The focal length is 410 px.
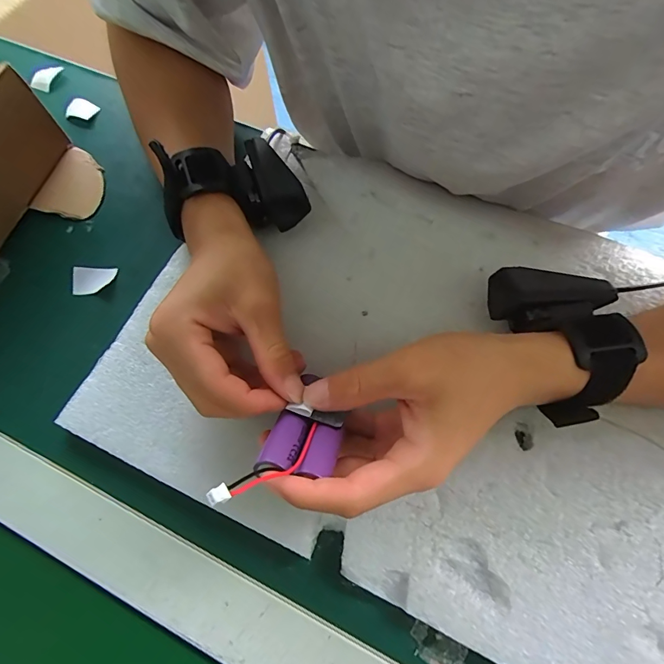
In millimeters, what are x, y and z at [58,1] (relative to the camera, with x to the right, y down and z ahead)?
(-392, -474, 584)

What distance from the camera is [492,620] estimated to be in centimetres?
21.3

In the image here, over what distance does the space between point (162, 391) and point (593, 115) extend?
280mm

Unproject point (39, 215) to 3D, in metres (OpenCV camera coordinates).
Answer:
(-0.230, -0.092, 0.321)

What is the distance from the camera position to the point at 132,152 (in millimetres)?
341

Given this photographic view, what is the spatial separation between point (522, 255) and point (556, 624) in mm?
219

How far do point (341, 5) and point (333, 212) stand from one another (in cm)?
12.4

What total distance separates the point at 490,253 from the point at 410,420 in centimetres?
15.8

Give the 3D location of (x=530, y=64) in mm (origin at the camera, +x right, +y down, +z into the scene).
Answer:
(87, -118, 179)

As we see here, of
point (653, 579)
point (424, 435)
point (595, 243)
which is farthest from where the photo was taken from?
point (595, 243)

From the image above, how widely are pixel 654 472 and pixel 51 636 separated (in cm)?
65.2

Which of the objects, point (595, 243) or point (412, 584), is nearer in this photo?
point (412, 584)

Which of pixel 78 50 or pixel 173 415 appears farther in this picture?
pixel 78 50

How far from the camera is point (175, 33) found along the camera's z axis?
27.9cm

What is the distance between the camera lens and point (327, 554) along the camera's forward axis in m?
0.24

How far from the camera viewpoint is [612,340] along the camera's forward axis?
20.5 centimetres

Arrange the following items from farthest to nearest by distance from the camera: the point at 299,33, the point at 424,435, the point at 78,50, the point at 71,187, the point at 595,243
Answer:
1. the point at 78,50
2. the point at 71,187
3. the point at 595,243
4. the point at 299,33
5. the point at 424,435

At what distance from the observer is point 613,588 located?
216mm

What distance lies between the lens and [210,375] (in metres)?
0.20

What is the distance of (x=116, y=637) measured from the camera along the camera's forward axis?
534 millimetres

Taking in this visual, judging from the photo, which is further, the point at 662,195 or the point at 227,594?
the point at 662,195

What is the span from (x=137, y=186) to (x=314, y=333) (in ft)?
0.65

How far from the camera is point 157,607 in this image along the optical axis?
0.748 feet
